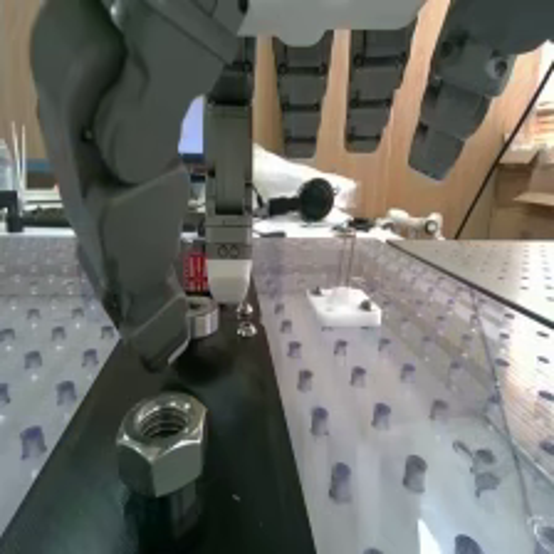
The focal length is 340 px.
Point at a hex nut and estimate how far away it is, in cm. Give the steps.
Pixel: (159, 443)
Opposite edges: (117, 445), (204, 445)
Span in the image = 204 - 117 = 87 px
True span: about 1.8 cm
Distance = focal length * true span / span in the image = 340 * 1.8 / 87 = 7.0 cm
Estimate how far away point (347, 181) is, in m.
1.184
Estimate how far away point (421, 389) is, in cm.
14.4
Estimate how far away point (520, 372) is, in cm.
15.9
